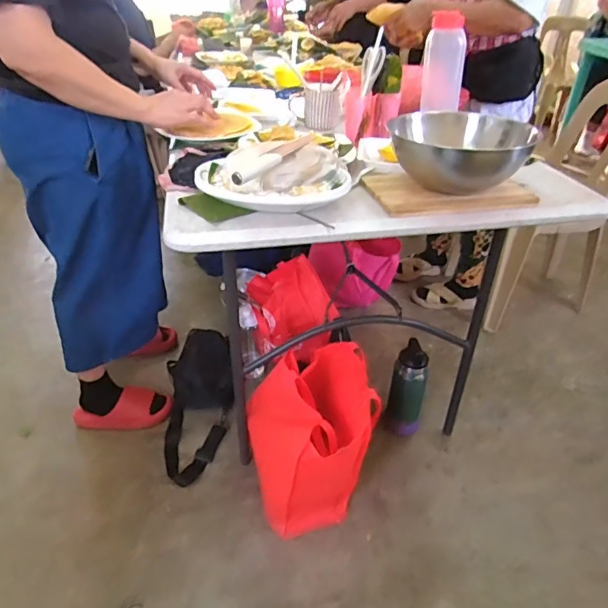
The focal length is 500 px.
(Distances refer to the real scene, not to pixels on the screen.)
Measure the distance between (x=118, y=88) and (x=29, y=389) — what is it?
1026 millimetres

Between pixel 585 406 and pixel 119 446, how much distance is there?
138.4 centimetres

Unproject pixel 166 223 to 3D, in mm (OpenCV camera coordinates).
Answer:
(-216, -127, 781)

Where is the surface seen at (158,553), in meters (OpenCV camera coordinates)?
(-0.327, 0.561, 1.113)

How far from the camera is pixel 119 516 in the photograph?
1187 mm

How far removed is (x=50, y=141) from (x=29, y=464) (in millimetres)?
854

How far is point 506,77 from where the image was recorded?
1.520m

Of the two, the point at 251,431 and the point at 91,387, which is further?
the point at 91,387

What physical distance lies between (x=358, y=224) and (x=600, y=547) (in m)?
1.100

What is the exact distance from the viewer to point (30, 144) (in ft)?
3.359

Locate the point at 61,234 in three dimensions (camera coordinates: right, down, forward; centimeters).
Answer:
(-56.1, -16.0, 114.7)

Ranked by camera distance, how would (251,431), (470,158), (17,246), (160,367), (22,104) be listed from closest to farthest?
(470,158), (22,104), (251,431), (160,367), (17,246)

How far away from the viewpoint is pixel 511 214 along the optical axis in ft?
2.741

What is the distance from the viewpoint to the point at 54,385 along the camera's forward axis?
60.55 inches

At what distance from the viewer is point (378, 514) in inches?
47.25

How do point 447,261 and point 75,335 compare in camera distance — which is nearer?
point 75,335

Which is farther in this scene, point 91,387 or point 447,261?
point 447,261

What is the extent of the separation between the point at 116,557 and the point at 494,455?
38.89 inches

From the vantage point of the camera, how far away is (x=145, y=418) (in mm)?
1427

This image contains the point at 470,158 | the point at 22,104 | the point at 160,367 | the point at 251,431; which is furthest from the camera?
the point at 160,367

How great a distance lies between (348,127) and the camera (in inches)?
44.84

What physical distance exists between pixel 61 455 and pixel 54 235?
1.975 feet

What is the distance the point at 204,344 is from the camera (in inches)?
61.61
